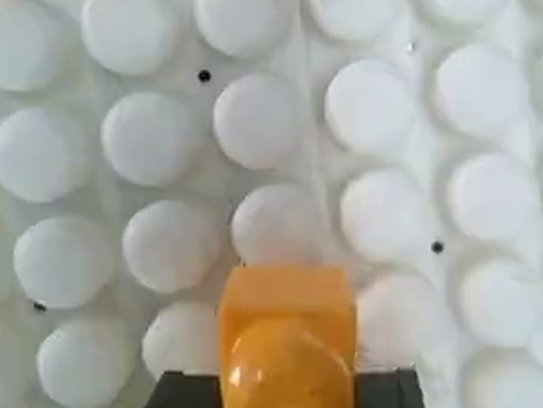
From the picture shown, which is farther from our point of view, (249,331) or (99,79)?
(99,79)

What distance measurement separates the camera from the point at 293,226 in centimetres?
20.0

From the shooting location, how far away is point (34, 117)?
198 mm

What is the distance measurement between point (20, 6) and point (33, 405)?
0.381ft

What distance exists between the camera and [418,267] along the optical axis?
0.208 meters

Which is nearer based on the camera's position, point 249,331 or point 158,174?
point 249,331

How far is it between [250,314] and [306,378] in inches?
0.64

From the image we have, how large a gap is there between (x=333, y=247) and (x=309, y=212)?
0.046ft

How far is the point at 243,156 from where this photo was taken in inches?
7.77

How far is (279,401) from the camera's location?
125 millimetres

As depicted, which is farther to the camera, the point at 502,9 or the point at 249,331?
the point at 502,9

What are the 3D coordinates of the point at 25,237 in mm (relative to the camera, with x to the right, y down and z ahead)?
(-69, 9, 202)

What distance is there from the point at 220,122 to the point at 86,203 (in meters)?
0.046

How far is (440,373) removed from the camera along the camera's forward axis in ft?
0.691

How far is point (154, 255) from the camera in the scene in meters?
0.203

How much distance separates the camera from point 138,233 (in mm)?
201

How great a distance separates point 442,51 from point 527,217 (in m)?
0.054

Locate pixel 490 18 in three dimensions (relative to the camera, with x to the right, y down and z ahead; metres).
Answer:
(0.062, -0.052, 0.190)

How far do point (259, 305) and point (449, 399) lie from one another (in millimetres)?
105

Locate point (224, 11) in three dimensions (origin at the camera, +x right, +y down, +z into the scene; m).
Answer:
(-0.013, -0.053, 0.191)

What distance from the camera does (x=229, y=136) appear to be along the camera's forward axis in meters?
0.196
